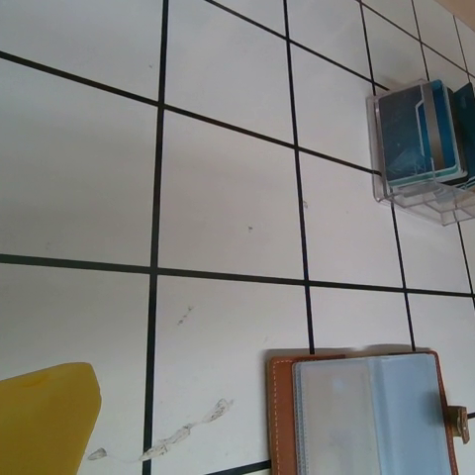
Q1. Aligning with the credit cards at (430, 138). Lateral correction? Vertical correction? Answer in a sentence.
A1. You point straight at the credit cards at (430, 138) after moving 11.1 cm right and 0.8 cm up.

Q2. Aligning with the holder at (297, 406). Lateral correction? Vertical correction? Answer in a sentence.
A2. You point straight at the holder at (297, 406) after moving 0.5 cm right and 10.5 cm down.

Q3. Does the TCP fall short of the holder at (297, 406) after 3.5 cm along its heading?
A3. yes

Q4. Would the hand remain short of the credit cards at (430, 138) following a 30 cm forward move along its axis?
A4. no

